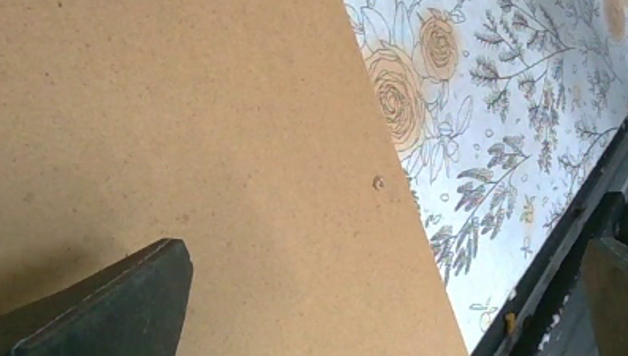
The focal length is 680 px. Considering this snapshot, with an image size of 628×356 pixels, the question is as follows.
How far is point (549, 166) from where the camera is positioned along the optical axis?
33.8cm

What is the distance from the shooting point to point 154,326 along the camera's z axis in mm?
130

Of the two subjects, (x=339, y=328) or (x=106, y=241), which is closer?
(x=106, y=241)

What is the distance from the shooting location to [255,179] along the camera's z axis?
19.6 cm

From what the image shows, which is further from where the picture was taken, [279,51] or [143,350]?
[279,51]

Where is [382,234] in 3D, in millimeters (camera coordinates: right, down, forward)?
(24, 19, 231)

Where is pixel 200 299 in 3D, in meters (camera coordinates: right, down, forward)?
(-0.028, 0.031, 0.179)

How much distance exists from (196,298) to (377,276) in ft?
0.23

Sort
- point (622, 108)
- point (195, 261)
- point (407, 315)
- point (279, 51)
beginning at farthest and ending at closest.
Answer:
point (622, 108), point (407, 315), point (279, 51), point (195, 261)

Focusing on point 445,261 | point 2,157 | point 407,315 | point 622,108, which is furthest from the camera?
point 622,108

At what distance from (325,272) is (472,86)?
12.2 cm

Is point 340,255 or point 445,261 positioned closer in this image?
point 340,255

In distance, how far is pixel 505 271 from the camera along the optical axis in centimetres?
29.5

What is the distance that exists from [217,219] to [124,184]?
1.11 inches

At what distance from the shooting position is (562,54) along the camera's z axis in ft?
1.18

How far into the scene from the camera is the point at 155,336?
0.13 m

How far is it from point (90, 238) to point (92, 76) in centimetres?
3.7

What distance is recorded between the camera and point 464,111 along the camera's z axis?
280 mm

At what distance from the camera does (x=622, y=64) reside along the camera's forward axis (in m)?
0.43

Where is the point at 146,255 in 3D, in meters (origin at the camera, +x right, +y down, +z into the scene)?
(-0.031, 0.014, 0.132)

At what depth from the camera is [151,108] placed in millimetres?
173

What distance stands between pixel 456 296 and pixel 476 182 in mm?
50

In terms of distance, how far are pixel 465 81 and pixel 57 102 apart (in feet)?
0.58
